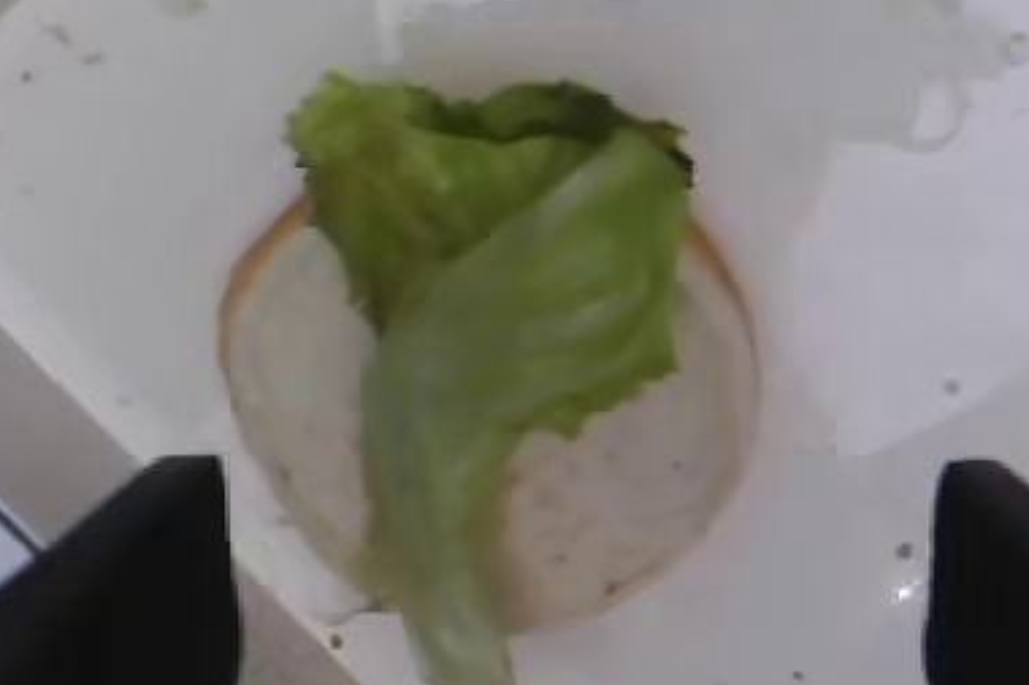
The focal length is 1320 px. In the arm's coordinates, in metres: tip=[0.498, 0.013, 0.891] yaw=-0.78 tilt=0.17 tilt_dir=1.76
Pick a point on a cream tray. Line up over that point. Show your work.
Cream tray: pixel (9, 374)
Going straight down, the gripper lands at: (652, 274)
Offset right in the picture ~ -0.123 m
Offset up in the picture ~ -0.038 m
Picture right, in the arm's axes = (cos(yaw), sin(yaw)) = (cos(-0.78), sin(-0.78)) = (0.711, -0.703)
Picture up, in the arm's axes = (-sin(yaw), cos(yaw)) = (0.703, 0.711)
Move = offset right * picture right + offset up * picture up = -0.123 * (0.711, -0.703) + (-0.038) * (0.703, 0.711) = (-0.114, 0.059) m
Goal = tip + move = (0.498, 0.013) + (-0.114, 0.059) = (0.384, 0.072) m
Distance to move = sqrt((-0.114)**2 + 0.059**2) = 0.128 m
Already lined up (within 0.02 m)? 0.128 >= 0.02, so no
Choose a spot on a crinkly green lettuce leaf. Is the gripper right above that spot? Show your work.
Crinkly green lettuce leaf: pixel (507, 310)
Going straight down, the gripper lands at: (652, 274)
Offset right in the picture ~ -0.021 m
Offset up in the picture ~ -0.005 m
Picture right, in the arm's axes = (cos(yaw), sin(yaw)) = (cos(-0.78), sin(-0.78)) = (0.711, -0.703)
Picture up, in the arm's axes = (-sin(yaw), cos(yaw)) = (0.703, 0.711)
Move = offset right * picture right + offset up * picture up = -0.021 * (0.711, -0.703) + (-0.005) * (0.703, 0.711) = (-0.018, 0.011) m
Goal = tip + move = (0.498, 0.013) + (-0.018, 0.011) = (0.480, 0.024) m
Distance to move = sqrt((-0.018)**2 + 0.011**2) = 0.021 m
Lined up (within 0.02 m)? 0.021 >= 0.02, so no
